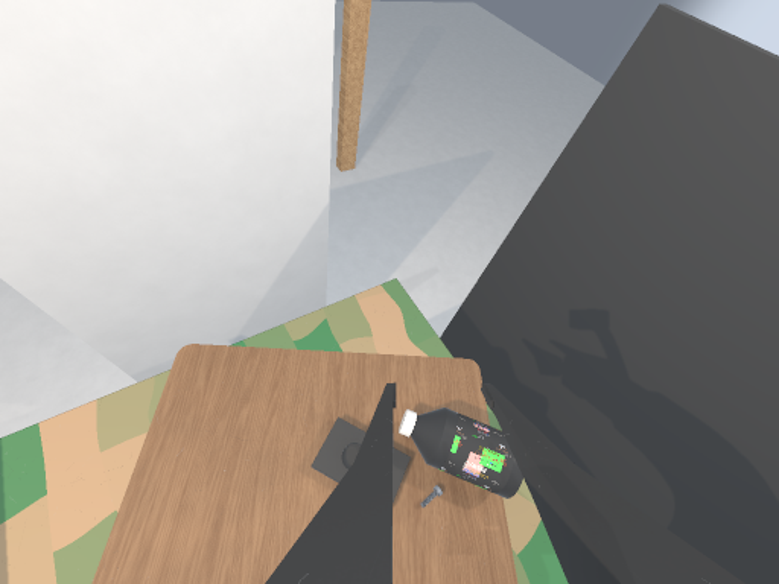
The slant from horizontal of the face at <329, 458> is 0 degrees.
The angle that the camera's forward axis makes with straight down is 36 degrees.
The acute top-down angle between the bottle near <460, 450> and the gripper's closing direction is 19 degrees.
